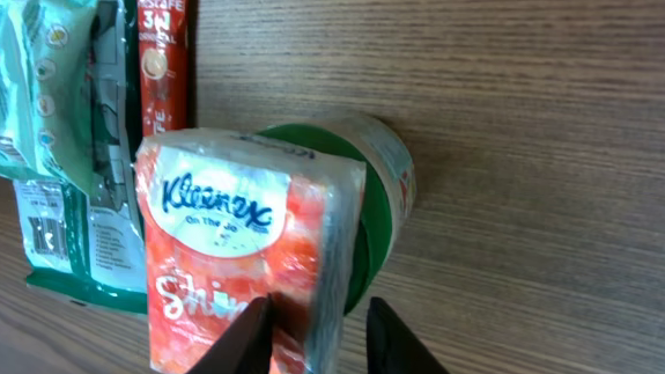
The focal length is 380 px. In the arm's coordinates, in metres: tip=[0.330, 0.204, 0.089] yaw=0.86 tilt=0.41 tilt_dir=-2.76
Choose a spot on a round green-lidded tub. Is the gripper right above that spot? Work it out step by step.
Round green-lidded tub: at (352, 137)
Where the gripper would land: (318, 315)
Error right in the picture ≈ -0.006 m, after correcting for the viewing angle (in raw pixels, the point is right of the landing spot)
Error up in the picture ≈ 0.039 m
Picture right, in the arm's axes = (cos(yaw), sin(yaw)) = (cos(0.86), sin(0.86)) = (0.652, 0.758)
Picture up, in the arm's axes = (-sin(yaw), cos(yaw)) = (-0.758, 0.652)
Move = error right · picture right + error up · picture up = -0.006 · (0.652, 0.758) + 0.039 · (-0.758, 0.652) = (-0.033, 0.021) m
Target = tip + move = (0.330, 0.204) + (-0.033, 0.021) = (0.297, 0.225) m
Distance to move = √((-0.033)² + 0.021²) = 0.039 m
Lined up (within 0.02 m)? 0.039 ≥ 0.02, so no
